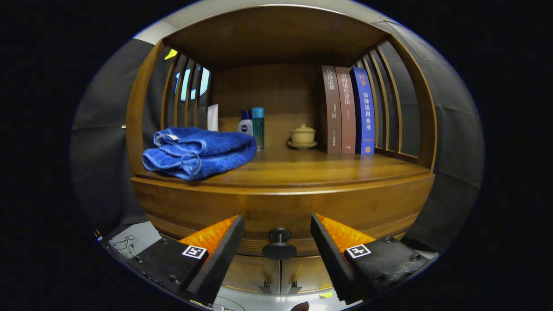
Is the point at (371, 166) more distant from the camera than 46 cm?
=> No.
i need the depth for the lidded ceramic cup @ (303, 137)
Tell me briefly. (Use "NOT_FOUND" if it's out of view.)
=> The camera is 39.1 cm from the lidded ceramic cup @ (303, 137).
